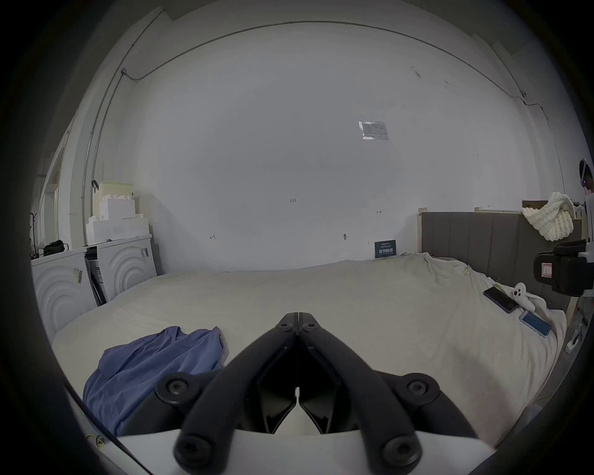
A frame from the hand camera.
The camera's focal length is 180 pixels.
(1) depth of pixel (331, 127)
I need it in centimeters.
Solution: Approximately 111.3 centimeters
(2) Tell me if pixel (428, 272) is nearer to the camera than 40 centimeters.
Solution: No
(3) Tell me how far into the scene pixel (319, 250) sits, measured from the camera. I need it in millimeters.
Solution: Approximately 1223 millimeters
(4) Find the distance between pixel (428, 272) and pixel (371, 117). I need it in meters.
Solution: Approximately 1.177 meters
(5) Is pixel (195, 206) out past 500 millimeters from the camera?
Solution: Yes
